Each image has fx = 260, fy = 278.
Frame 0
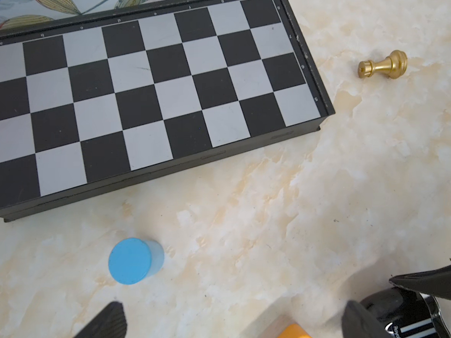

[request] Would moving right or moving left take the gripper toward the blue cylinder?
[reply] left
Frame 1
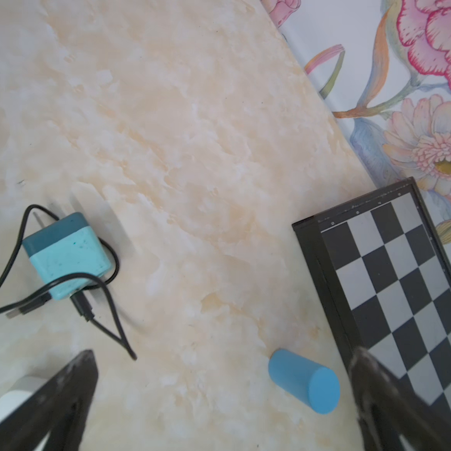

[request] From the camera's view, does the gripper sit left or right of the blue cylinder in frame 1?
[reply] left
